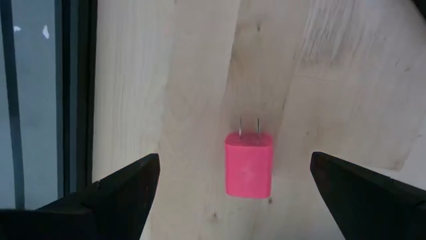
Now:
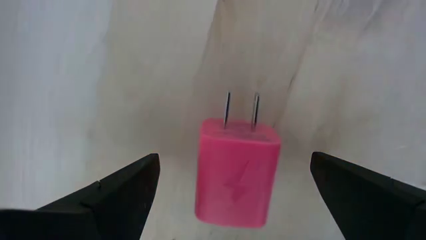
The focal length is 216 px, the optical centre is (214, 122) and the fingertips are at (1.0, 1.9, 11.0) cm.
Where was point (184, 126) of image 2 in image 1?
[215, 139]
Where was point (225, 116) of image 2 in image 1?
[240, 132]
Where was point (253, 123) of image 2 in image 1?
[258, 135]
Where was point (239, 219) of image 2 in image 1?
[252, 193]
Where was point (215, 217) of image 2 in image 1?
[237, 192]
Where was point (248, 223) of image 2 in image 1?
[258, 196]
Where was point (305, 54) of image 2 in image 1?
[290, 87]
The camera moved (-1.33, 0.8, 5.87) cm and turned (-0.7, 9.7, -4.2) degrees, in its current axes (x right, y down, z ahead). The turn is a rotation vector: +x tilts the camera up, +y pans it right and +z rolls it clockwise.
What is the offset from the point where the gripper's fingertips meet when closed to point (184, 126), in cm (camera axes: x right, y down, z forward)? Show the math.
Same point in image 1: (215, 139)
Lens distortion: small
With the camera's turn undone = (215, 139) rotated by (0.7, -9.7, 4.2) degrees = (177, 135)
Disparity in y = 135 - 126 = 9 px, too small to triangulate
Depth ≈ 10.9 cm
Right of the camera = (x - centre x) · depth / focal length = (184 - 214) · 10.9 / 216 = -1.5 cm
Down from the camera = (y - centre y) · depth / focal length = (126 - 122) · 10.9 / 216 = 0.2 cm
Offset = (right, down, depth) - fingertips = (-1.5, 0.2, 10.9) - (1.0, 1.9, 11.0) = (-2.5, -1.7, -0.1) cm
Would closing now pinch that exact spot? maybe
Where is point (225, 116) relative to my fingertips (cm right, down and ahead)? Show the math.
Same point in image 1: (240, 132)
Lens distortion: small
With the camera's turn undone = (240, 132) rotated by (0.7, -9.7, 4.2) degrees = (203, 130)
Disparity in x = 203 - 225 = -22 px
Pixels from centre = 203 - 214 = -11 px
Depth = (focal length · move right - pixels from centre · move ahead) / disparity = (216 · (-1.33) - (-11) · 5.87) / (-22) = (-287.28 - (-64.57)) / (-22) = -222.71 / (-22) = 10.1 cm
Right of the camera = (x - centre x) · depth / focal length = (225 - 214) · 10.1 / 216 = 0.5 cm
Down from the camera = (y - centre y) · depth / focal length = (116 - 122) · 10.1 / 216 = -0.3 cm
Offset = (right, down, depth) - fingertips = (0.5, -0.3, 10.1) - (1.0, 1.9, 11.0) = (-0.5, -2.2, -0.9) cm
Would closing now pinch that exact spot? no
